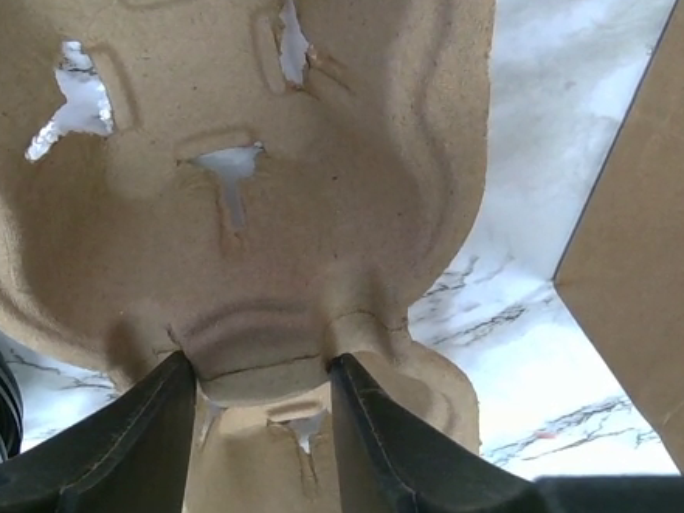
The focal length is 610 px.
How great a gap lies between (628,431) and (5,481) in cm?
26.7

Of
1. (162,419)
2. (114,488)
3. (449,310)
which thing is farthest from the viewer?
(449,310)

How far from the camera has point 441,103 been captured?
10.8 cm

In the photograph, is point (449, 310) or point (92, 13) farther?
point (449, 310)

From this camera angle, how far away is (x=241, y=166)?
0.151 metres

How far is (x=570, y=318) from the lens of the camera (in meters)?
0.216

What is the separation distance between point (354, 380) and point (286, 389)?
26 millimetres

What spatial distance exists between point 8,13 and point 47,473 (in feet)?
0.286

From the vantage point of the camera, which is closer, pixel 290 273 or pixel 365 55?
pixel 365 55

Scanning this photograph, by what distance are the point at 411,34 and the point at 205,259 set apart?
66mm

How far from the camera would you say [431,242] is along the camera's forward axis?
126 millimetres

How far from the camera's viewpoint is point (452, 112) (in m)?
0.109

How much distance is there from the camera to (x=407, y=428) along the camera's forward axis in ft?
0.307

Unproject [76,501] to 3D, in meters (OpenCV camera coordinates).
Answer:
(-0.028, 0.026, 0.060)

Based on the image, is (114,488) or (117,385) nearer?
(114,488)

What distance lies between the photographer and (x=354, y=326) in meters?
0.137

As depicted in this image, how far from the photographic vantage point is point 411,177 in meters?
0.120

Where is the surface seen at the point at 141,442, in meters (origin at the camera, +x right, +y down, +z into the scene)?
(-0.030, 0.028, 0.086)

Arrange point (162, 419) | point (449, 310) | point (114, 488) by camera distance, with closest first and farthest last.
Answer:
point (114, 488) < point (162, 419) < point (449, 310)

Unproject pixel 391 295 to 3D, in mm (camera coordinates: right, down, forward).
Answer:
(11, 9, 136)

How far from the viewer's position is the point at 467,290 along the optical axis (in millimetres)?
198

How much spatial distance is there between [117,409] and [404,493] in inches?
2.23

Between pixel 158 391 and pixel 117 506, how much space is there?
0.116ft
